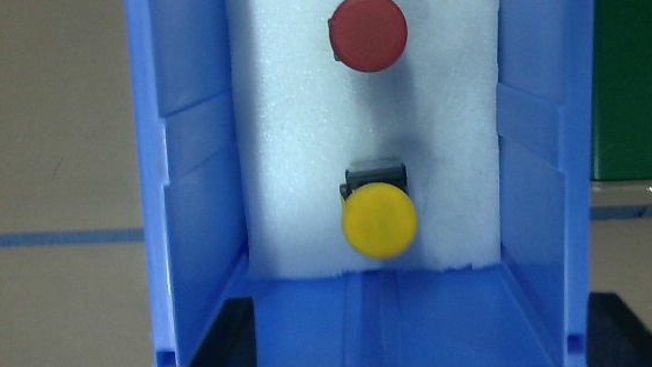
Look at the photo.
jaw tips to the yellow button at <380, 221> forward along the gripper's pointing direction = 132 mm
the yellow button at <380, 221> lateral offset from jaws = left 9 mm
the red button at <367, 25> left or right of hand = left
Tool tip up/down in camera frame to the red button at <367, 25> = up
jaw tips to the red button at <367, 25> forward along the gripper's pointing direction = 111 mm
